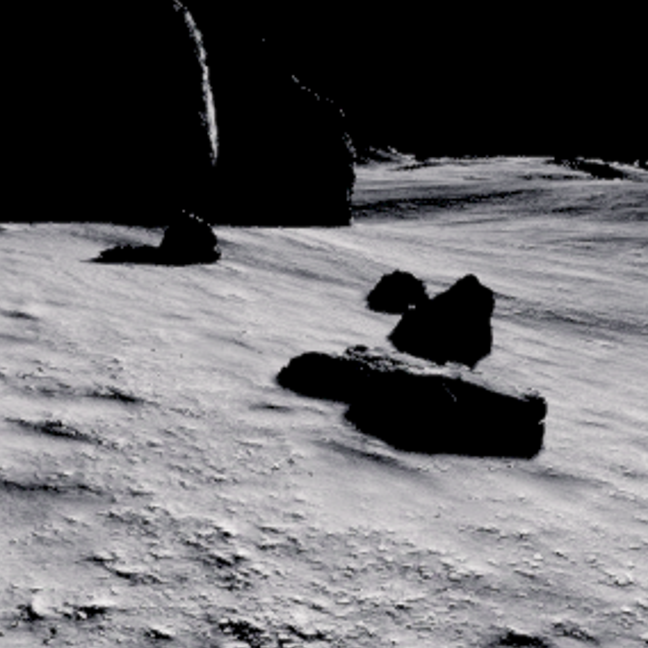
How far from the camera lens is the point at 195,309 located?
11.8 meters

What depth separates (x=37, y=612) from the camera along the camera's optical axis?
3556mm

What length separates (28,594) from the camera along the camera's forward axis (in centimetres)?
370

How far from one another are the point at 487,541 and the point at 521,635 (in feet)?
3.88

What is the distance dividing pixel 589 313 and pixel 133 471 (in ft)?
62.0

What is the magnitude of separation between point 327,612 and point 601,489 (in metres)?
3.65

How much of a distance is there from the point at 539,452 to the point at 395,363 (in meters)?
2.42

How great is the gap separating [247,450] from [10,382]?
2.37 m

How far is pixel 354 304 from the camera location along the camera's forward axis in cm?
1583

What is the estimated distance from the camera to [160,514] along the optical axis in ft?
15.5

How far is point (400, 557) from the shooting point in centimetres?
445

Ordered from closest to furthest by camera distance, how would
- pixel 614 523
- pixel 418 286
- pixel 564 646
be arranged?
pixel 564 646 < pixel 614 523 < pixel 418 286

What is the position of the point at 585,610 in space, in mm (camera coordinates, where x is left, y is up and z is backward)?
(-1570, -1722, -4003)

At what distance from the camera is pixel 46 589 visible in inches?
148

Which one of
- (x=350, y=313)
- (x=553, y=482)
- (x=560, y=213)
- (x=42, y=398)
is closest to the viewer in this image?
(x=553, y=482)

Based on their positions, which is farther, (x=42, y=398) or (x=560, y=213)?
(x=560, y=213)

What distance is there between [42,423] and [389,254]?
23.2 metres

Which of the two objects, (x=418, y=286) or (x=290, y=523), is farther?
(x=418, y=286)

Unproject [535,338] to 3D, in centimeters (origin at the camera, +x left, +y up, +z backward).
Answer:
(-466, -32, -1567)

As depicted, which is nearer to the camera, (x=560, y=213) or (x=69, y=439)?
(x=69, y=439)

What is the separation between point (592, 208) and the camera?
213 ft

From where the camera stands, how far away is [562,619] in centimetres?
387

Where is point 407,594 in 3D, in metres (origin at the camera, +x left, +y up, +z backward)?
(-0.47, -1.55, -4.00)
